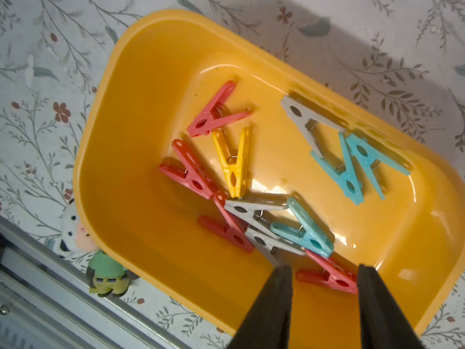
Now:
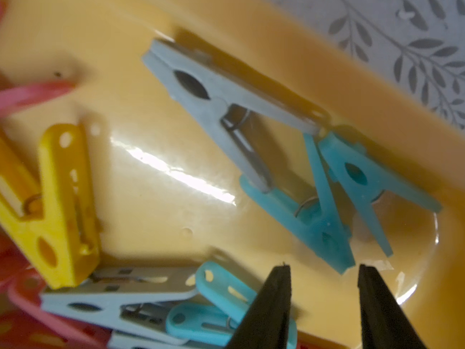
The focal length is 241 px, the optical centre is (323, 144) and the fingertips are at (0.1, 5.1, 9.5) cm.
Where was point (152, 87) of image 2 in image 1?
[278, 113]
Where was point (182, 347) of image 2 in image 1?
[277, 241]
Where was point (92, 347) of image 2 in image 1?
[238, 233]
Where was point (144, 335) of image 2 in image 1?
[261, 230]
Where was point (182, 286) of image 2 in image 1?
[280, 204]
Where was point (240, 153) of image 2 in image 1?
[312, 140]
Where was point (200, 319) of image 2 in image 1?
[286, 229]
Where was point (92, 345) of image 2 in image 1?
[238, 232]
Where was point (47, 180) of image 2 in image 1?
[240, 148]
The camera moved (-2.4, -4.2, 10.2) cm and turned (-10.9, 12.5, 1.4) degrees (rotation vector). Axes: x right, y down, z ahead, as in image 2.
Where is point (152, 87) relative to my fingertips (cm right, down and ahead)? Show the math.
Match in image 1: (278, 113)
Lens distortion: small
With the camera's turn undone = (278, 113) rotated by (10.9, -12.5, -1.4) degrees = (215, 62)
Parallax in x = 215 − 152 = 63 px
Pixels from centre = 215 − 323 = -108 px
Depth = (focal length × move right − pixels from centre × move ahead) ÷ parallax = (241 × (-2.4) − (-108) × 10.2) ÷ 63 = (-578.4 − (-1101.6)) ÷ 63 = 523.2 ÷ 63 = 8.3 cm
Right of the camera ≈ -5.9 cm
Down from the camera ≈ -1.8 cm
Offset = (right, down, depth) − fingertips = (-5.9, -1.8, 8.3) − (0.1, 5.1, 9.5) = (-6.0, -6.9, -1.2) cm
Between the fingers? no
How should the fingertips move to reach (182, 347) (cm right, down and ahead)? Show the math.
Match in image 1: (277, 241)
Lens distortion: small
With the camera's turn undone = (277, 241) rotated by (10.9, -12.5, -1.4) degrees = (225, 197)
Parallax in y = 197 − 347 = -150 px
Pixels from centre = 197 − 144 = 53 px
Depth = (focal length × move down − pixels from centre × move ahead) ÷ parallax = (241 × (-4.2) − 53 × 10.2) ÷ (-150) = (-1012.2 − 540.6) ÷ (-150) = -1552.8 ÷ (-150) = 10.4 cm
Right of the camera ≈ -6.2 cm
Down from the camera ≈ 8.2 cm
Offset = (right, down, depth) − fingertips = (-6.2, 8.2, 10.4) − (0.1, 5.1, 9.5) = (-6.3, 3.1, 0.9) cm
Between the fingers? no
